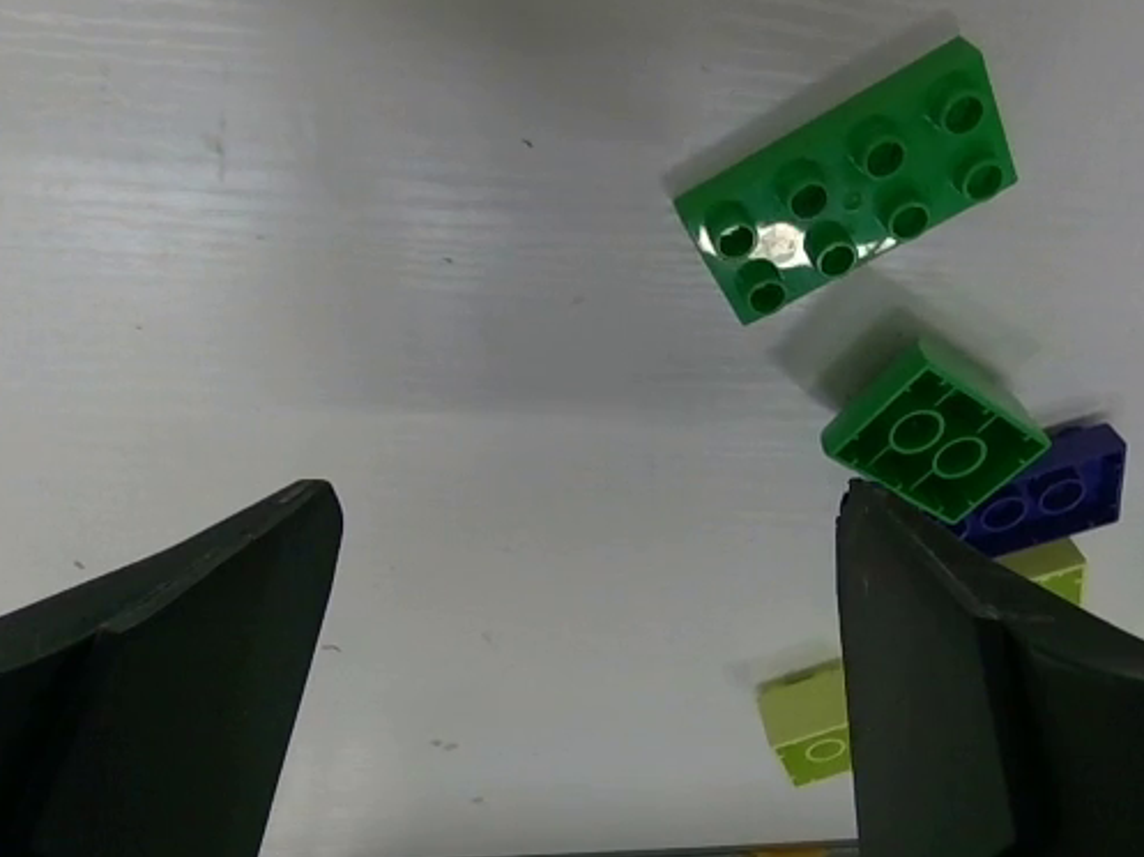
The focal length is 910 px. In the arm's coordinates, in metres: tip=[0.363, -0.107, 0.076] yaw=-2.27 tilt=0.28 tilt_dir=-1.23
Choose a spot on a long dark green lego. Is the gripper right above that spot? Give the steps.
Long dark green lego: at (910, 153)
Spot straight below the gripper: (525, 311)
Gap right in the picture ≈ 0.076 m
Gap up in the picture ≈ 0.037 m
Picture right, in the arm's axes = (cos(yaw), sin(yaw)) = (cos(-2.27), sin(-2.27)) = (-0.644, -0.765)
Picture up, in the arm's axes = (-sin(yaw), cos(yaw)) = (0.765, -0.644)
Move = gap right × picture right + gap up × picture up = 0.076 × (-0.644, -0.765) + 0.037 × (0.765, -0.644) = (-0.021, -0.082) m
New position = tip + move = (0.363, -0.107) + (-0.021, -0.082) = (0.342, -0.189) m
Distance to move = √((-0.021)² + (-0.082)²) = 0.085 m
Lined up (within 0.02 m)? 0.085 ≥ 0.02, so no
